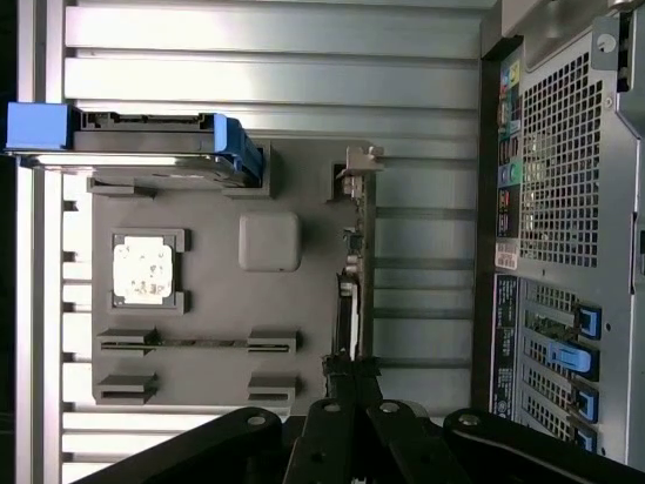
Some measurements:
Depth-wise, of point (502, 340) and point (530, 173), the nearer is point (530, 173).
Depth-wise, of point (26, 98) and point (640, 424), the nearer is point (640, 424).
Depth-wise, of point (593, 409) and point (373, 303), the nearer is point (593, 409).
